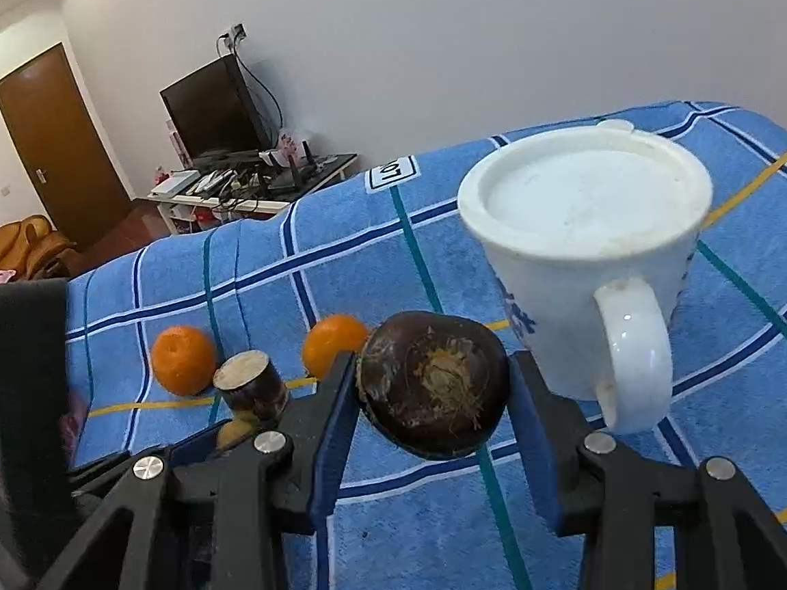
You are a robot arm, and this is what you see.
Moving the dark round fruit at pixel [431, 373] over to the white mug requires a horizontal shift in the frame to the right.
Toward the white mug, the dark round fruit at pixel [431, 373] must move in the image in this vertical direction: up.
